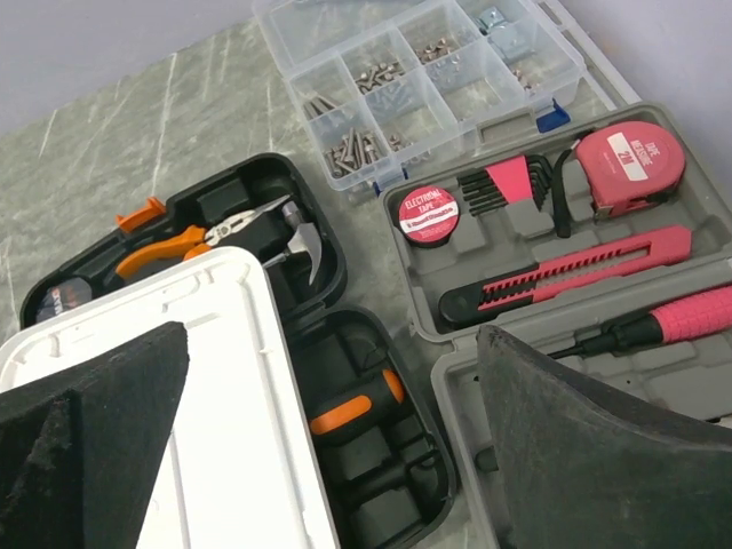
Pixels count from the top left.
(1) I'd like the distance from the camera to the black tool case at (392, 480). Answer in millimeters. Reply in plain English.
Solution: The depth of the black tool case at (392, 480) is 285mm.
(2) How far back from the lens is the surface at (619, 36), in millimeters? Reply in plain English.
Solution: From the lens, the surface at (619, 36) is about 411mm away.
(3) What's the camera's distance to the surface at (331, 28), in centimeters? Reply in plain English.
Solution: From the lens, the surface at (331, 28) is about 47.7cm away.
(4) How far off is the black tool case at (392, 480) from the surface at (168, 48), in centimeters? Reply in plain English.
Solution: As the crow flies, the surface at (168, 48) to the black tool case at (392, 480) is 48.7cm.
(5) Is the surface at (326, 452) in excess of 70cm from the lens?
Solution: no
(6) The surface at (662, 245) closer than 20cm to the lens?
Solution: no
